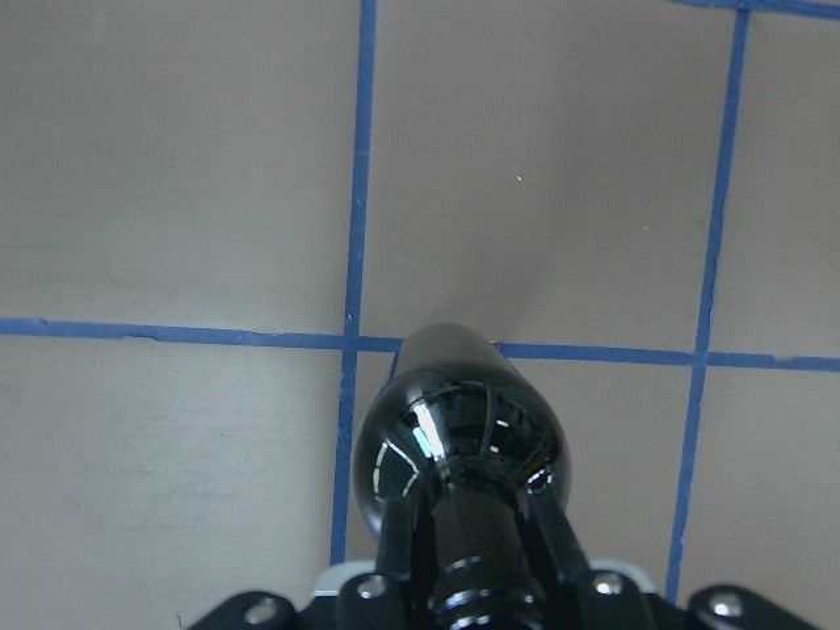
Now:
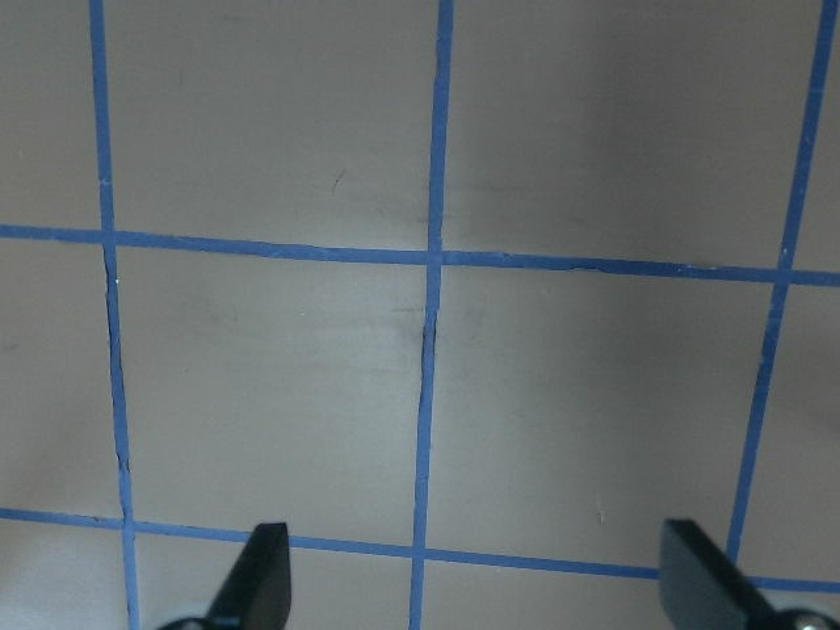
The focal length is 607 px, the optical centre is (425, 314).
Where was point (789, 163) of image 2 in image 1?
[343, 225]
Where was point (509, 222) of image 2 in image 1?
[44, 285]
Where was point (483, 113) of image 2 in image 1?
[3, 164]
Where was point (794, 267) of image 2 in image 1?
[361, 333]
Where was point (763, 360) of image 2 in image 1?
[341, 432]
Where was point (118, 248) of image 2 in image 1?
out of view
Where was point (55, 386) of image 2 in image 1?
out of view
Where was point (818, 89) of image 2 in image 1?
[363, 152]
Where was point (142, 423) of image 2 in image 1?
out of view
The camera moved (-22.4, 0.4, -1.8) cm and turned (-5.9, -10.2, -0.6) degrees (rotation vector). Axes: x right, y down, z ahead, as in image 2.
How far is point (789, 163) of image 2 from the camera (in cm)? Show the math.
Match in image 1: (343, 225)
Lens distortion: small
Without the rotation = (343, 225) rotated by (5.9, 10.2, 0.6) degrees = (452, 160)
Disparity in x = 452 - 789 = -337 px
Pixels from centre = 452 - 425 = 27 px
Depth = (focal length * move right - pixels from centre * move ahead) / disparity = (607 * (-22.4) - 27 * (-1.8)) / (-337) = (-13596.8 - (-48.6)) / (-337) = -13548.2 / (-337) = 40.2 cm
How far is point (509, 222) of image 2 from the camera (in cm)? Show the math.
Match in image 1: (44, 285)
Lens distortion: small
Without the rotation = (44, 285) rotated by (5.9, 10.2, 0.6) degrees = (179, 224)
Disparity in x = 179 - 509 = -330 px
Pixels from centre = 179 - 425 = -246 px
Depth = (focal length * move right - pixels from centre * move ahead) / disparity = (607 * (-22.4) - (-246) * (-1.8)) / (-330) = (-13596.8 - 442.8) / (-330) = -14039.6 / (-330) = 42.5 cm
